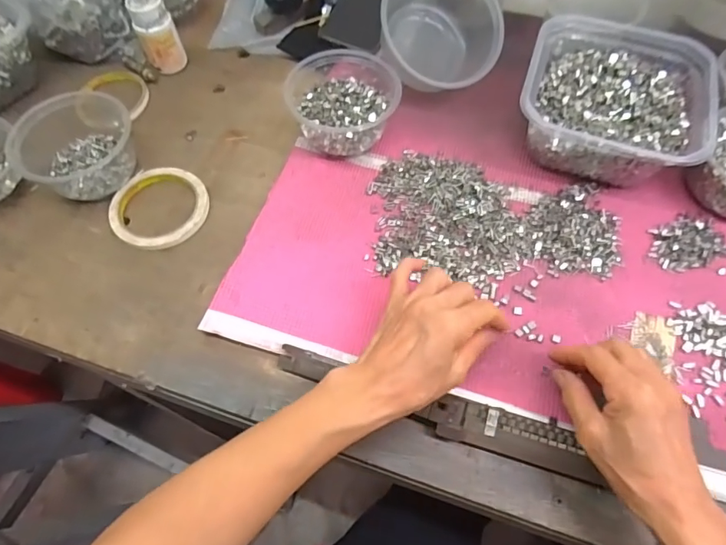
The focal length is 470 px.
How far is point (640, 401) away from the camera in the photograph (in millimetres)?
300

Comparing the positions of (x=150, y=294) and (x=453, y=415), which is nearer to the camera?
(x=453, y=415)

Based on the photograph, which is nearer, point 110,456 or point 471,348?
point 471,348

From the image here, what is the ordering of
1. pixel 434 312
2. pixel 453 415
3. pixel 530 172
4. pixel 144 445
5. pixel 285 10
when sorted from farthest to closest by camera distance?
pixel 144 445, pixel 285 10, pixel 530 172, pixel 453 415, pixel 434 312

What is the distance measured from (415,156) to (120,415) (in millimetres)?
876

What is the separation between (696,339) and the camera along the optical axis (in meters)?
0.40

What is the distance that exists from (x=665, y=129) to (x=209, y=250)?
1.506 feet

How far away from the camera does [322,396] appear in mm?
329

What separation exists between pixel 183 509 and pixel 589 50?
22.44 inches

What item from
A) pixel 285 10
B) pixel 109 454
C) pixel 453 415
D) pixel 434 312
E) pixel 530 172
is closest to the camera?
pixel 434 312

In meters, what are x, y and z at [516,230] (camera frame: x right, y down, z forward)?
(0.150, -0.041, 0.457)

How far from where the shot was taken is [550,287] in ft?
1.42

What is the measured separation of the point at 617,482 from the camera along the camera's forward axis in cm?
30.5

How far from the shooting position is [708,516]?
0.28m

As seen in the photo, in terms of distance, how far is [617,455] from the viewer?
304mm

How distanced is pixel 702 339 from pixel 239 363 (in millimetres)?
404

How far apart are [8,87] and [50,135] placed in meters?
0.11

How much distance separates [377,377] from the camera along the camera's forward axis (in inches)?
12.92

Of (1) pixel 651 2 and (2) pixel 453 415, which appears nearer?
(2) pixel 453 415

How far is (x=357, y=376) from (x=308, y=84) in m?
0.33

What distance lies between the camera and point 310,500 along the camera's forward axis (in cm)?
99.7

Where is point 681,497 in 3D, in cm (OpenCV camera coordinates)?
(19.1, 13.5, 28.1)

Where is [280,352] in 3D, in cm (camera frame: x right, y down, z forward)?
(-7.1, 6.9, 40.5)
